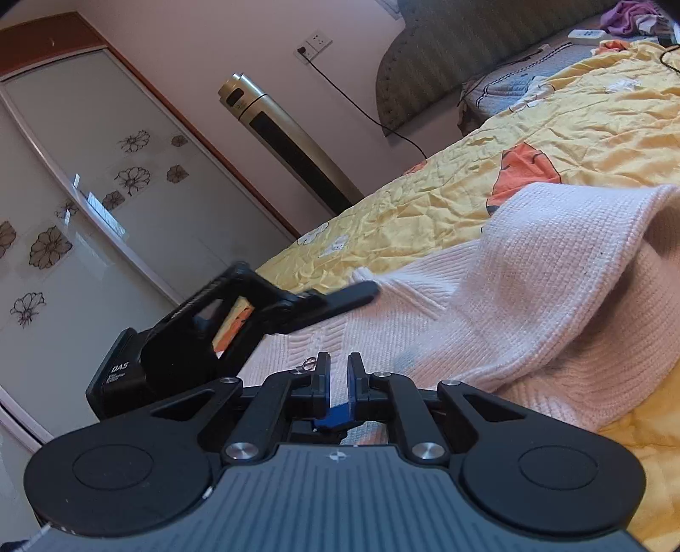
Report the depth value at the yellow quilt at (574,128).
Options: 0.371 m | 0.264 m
0.264 m

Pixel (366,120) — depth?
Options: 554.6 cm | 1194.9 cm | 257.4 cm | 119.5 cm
119.5 cm

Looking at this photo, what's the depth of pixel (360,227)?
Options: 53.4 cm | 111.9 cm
53.4 cm

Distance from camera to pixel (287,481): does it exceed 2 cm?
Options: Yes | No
Yes

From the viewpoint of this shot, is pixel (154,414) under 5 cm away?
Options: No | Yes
No

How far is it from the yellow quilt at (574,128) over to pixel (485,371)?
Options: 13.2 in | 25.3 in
13.2 in

